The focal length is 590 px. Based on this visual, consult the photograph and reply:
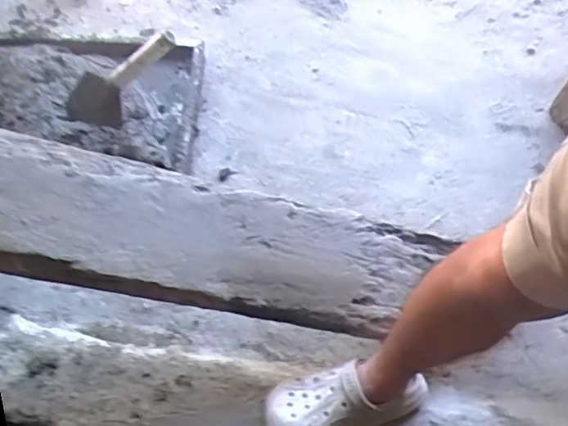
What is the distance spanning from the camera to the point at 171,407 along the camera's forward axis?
3.098ft

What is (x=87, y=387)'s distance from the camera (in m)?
0.964

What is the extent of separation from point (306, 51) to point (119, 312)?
71.4cm

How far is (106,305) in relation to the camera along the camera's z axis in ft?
3.557

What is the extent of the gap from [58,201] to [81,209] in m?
0.032

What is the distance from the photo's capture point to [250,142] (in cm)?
123.9

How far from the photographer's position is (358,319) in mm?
912

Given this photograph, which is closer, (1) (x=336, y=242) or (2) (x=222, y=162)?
(1) (x=336, y=242)

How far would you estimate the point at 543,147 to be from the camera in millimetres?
1223

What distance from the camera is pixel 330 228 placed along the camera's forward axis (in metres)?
0.918

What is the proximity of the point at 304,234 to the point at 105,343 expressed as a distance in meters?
0.403

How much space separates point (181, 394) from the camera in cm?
95.4

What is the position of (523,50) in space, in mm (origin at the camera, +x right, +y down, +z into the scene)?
(556, -377, 1359)

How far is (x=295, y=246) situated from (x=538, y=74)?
2.598 feet

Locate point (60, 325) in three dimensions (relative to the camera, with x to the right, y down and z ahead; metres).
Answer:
(-0.393, 0.198, 1.029)

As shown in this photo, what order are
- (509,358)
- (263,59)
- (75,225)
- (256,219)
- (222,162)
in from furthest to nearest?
(263,59), (222,162), (509,358), (256,219), (75,225)

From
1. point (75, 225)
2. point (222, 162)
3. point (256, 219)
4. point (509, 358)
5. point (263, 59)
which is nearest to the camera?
point (75, 225)

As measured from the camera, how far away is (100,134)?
46.07 inches

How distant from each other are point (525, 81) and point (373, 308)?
2.359ft

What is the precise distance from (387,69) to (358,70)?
0.067 m

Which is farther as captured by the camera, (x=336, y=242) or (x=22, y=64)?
(x=22, y=64)

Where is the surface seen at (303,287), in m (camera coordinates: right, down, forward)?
(0.029, 0.112, 0.889)
